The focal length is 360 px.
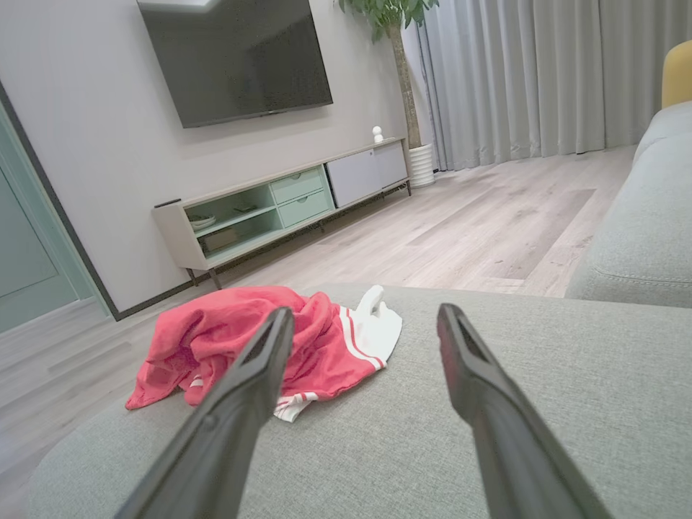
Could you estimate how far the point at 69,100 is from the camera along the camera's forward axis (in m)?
1.787

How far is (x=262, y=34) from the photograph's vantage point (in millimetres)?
2397

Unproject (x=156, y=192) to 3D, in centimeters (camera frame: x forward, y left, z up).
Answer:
(207.9, 107.1, 37.5)

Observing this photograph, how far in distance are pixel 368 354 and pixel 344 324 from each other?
4.6cm

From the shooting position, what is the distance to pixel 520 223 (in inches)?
68.16

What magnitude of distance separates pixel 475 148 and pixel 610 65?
1252 millimetres

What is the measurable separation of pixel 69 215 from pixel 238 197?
2.963 ft

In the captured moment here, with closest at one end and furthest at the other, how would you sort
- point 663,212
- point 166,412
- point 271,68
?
point 166,412 → point 663,212 → point 271,68

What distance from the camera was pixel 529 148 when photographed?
10.958ft

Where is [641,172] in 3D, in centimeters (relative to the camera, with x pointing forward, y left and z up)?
(83.9, -72.2, 21.4)

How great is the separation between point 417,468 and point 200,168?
232.5 centimetres

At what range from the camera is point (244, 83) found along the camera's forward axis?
2316 millimetres

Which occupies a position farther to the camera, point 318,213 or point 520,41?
point 520,41

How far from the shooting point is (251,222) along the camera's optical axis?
2421 millimetres

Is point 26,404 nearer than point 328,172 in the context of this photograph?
Yes

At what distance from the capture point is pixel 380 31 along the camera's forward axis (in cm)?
320.3

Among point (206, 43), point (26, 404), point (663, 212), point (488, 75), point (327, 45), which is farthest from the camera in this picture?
point (488, 75)

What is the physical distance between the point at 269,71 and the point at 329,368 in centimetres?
254.9

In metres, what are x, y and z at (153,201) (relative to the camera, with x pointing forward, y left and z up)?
(2.069, 1.084, 0.325)

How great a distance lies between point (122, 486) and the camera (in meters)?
0.297

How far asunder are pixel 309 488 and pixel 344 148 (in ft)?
9.884

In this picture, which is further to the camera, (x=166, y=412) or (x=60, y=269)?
(x=60, y=269)

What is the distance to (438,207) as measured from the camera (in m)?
2.487
